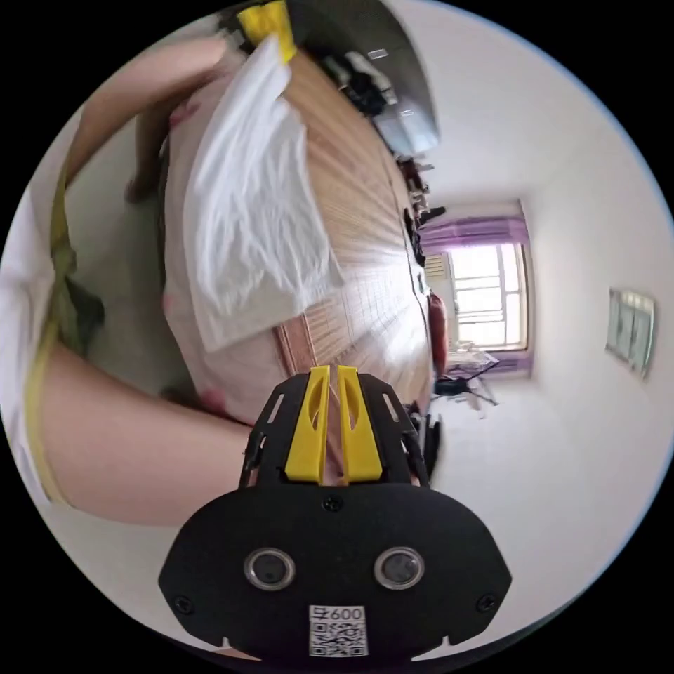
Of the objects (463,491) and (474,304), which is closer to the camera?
(463,491)

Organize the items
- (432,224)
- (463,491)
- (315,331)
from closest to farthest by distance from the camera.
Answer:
(315,331), (463,491), (432,224)

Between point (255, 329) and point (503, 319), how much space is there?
5.751 m

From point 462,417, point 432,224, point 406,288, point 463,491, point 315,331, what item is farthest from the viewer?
point 432,224

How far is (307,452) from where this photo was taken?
0.065 metres

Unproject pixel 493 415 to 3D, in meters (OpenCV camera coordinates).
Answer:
(3.103, 1.357, 3.043)

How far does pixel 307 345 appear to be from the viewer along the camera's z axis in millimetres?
345

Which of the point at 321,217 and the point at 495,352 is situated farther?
the point at 495,352

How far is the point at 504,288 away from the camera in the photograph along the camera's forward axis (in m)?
3.726

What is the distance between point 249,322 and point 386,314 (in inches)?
21.75

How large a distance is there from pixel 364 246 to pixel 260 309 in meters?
0.475

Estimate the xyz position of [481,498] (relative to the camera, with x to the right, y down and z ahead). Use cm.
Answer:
(191.9, 201.6, 170.4)

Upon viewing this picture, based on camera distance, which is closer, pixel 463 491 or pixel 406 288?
pixel 406 288

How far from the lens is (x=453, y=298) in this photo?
14.715ft

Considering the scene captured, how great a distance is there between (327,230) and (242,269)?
0.823ft

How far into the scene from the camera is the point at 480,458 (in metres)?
2.366

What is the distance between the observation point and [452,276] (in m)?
4.334

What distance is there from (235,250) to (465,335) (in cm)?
557.8

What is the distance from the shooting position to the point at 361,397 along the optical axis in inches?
3.54

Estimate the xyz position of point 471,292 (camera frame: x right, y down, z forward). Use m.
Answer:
(3.412, -1.369, 4.218)

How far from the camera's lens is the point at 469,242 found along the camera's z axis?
3686mm

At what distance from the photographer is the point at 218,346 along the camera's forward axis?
0.253 metres

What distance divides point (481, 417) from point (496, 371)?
1863 mm
